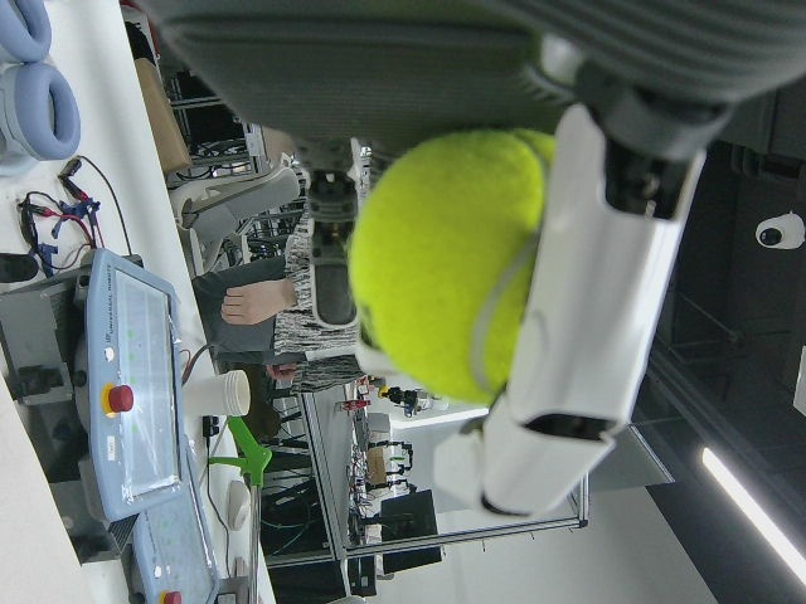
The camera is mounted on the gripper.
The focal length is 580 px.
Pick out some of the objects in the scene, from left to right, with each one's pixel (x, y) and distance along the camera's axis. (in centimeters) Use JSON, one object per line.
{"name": "blue headphones", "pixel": [39, 117], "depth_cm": 60.0}
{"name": "green clamp", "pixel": [255, 459], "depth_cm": 118.1}

